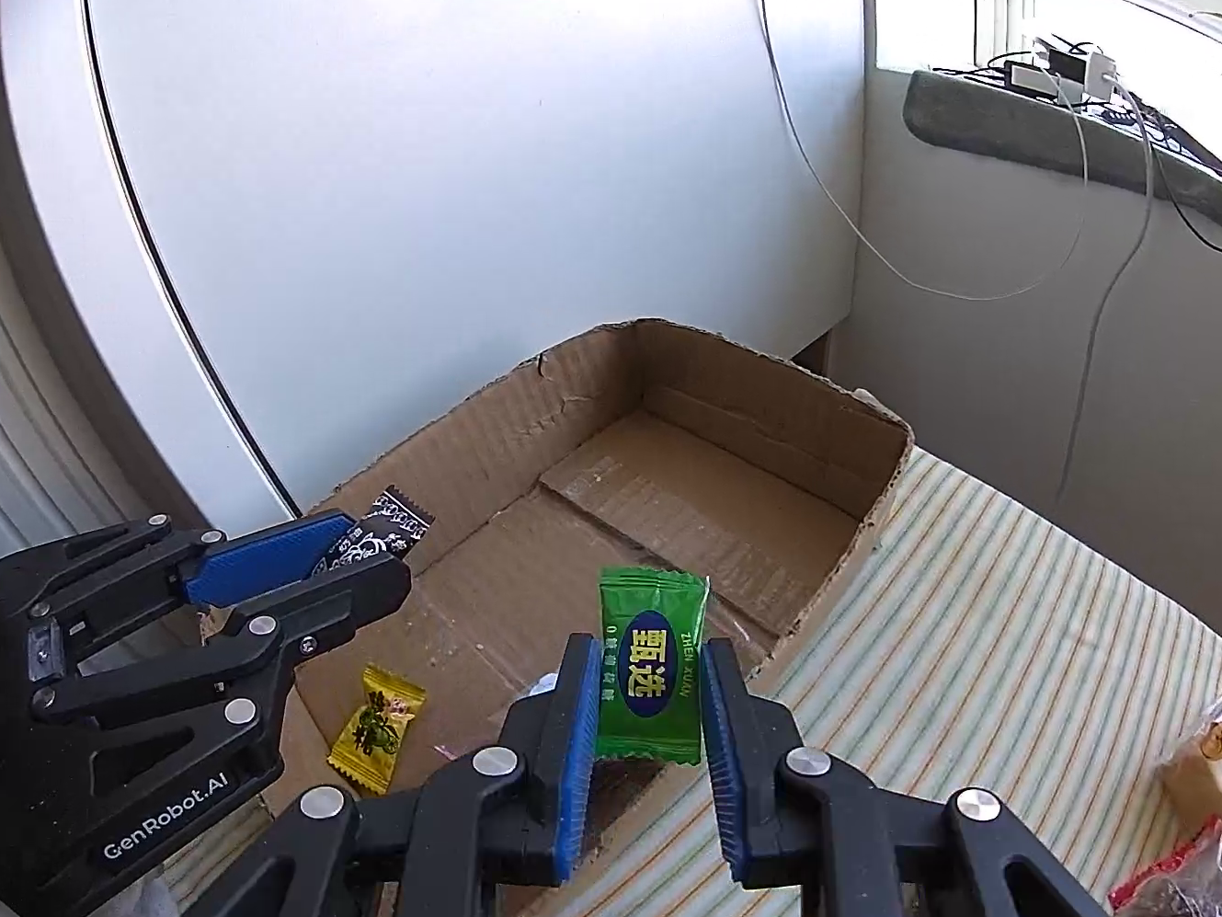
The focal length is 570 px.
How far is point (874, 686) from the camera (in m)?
0.203
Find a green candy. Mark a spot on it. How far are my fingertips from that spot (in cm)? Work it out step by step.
Where the fingertips would meet: at (646, 667), depth ≈ 12.9 cm
Green candy: at (651, 608), depth ≈ 12.7 cm
Ahead = object depth - fingertip depth = 12.7 - 12.9 = -0.2 cm
Right of the fingertips ≈ 0.1 cm
Down from the fingertips ≈ -1.5 cm
Straight-line distance = √(ahead² + right² + down²) = √((-0.2)² + 0.1² + (-1.5)²) = 1.5 cm
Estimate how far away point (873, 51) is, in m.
0.406
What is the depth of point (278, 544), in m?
0.144
